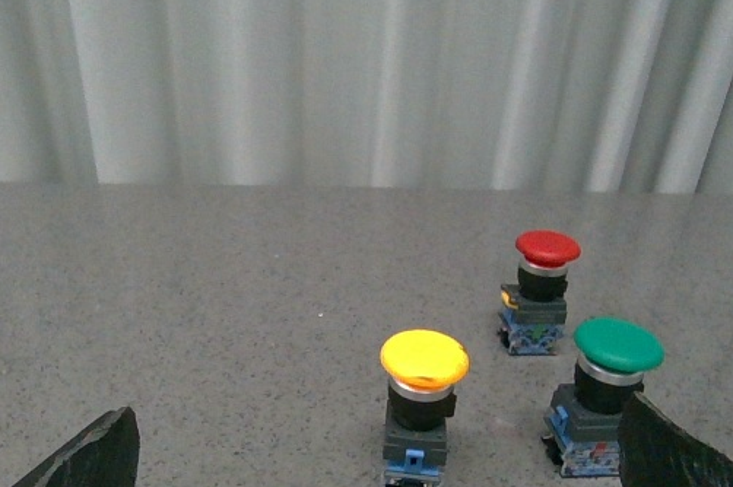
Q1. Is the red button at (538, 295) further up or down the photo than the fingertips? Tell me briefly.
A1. In the photo, the red button at (538, 295) appears further up.

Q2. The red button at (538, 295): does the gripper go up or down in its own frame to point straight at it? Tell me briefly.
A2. Move down.

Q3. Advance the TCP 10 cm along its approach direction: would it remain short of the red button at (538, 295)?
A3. Yes

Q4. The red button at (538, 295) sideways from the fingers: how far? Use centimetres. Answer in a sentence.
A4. Measured left/right from the fingertips, the red button at (538, 295) sits 13.3 cm to the right.

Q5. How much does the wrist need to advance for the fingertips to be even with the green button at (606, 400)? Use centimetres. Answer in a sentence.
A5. Along the gripper's pointing direction, the green button at (606, 400) lies ahead of the fingertips by 13.6 cm.

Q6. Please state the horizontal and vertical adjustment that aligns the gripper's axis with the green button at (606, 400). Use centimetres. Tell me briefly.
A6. Go 12.9 cm to the right and 10.9 cm down.

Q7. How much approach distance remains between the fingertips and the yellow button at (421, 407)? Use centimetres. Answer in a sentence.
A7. Looking down the gripper's axis, the fingertips are behind the yellow button at (421, 407) by 12.4 cm.

